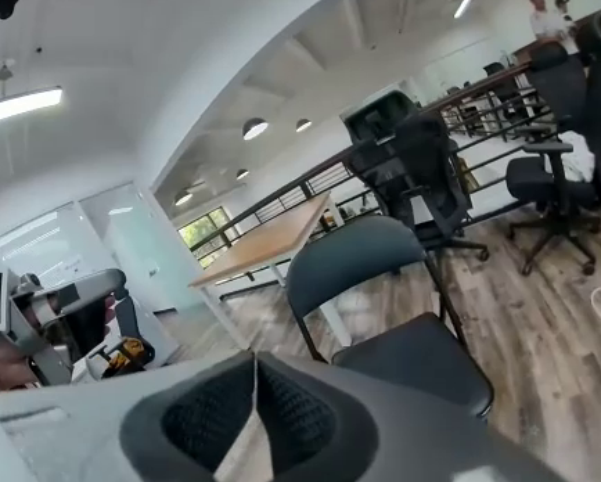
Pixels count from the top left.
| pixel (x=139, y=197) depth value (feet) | 8 |
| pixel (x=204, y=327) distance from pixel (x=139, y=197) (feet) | 7 |
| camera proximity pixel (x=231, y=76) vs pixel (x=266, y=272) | pixel (x=231, y=76) |
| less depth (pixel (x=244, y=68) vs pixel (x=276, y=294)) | pixel (x=244, y=68) |
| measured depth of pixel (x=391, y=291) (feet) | 5 |
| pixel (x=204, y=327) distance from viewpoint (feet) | 8 |
